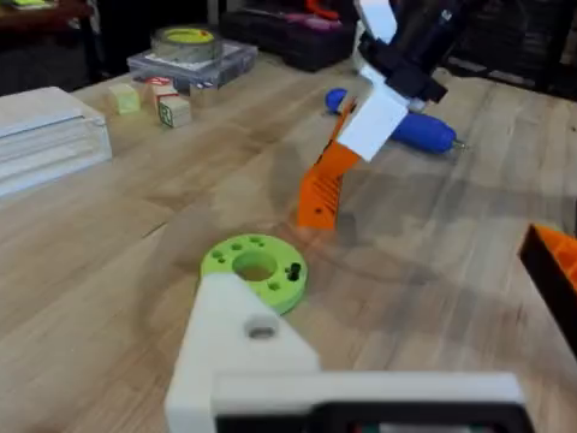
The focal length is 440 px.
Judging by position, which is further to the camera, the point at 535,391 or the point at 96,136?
the point at 96,136

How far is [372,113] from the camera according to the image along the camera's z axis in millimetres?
347

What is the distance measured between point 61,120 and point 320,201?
301 millimetres

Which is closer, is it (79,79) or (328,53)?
(328,53)

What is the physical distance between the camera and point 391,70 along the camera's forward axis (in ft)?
1.071

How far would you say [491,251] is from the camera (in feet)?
1.439

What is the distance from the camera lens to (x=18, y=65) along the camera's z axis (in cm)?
289.8

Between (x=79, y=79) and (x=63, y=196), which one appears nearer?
(x=63, y=196)

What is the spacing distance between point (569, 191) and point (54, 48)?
11.492 feet

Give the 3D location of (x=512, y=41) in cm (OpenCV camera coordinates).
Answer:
(82.8, -64.6, 156.6)

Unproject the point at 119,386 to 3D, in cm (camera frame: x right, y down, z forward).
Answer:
(-11.3, 11.4, 30.1)

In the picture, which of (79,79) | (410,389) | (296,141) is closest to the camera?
(410,389)

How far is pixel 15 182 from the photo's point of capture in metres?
0.466

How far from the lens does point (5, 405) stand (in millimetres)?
288

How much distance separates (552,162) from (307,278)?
1.448 feet

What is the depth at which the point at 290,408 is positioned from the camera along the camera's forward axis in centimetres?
11.7

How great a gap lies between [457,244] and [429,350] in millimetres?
146

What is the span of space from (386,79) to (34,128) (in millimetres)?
374

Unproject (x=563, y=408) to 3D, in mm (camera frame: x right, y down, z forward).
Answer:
(200, 139, 303)

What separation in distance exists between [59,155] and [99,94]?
0.677 feet

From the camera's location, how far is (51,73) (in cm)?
283.6

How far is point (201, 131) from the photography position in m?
0.600

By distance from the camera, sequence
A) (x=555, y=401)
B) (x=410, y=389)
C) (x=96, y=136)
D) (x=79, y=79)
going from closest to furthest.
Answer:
(x=410, y=389), (x=555, y=401), (x=96, y=136), (x=79, y=79)
